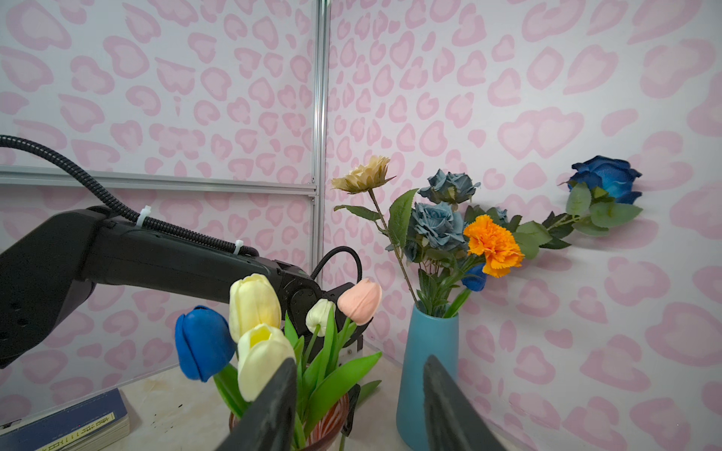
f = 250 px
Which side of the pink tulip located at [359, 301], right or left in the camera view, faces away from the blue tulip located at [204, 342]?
Right.
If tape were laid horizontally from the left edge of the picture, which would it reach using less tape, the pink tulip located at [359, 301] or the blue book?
The blue book.
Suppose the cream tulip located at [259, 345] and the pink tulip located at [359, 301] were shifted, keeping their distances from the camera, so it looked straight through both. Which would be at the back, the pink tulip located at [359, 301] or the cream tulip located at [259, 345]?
The pink tulip.
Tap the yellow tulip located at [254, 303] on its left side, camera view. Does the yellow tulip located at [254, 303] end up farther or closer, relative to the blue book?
Farther.
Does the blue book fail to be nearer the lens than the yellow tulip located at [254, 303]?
Yes.
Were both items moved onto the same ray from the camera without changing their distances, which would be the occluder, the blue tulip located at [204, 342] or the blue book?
The blue tulip.
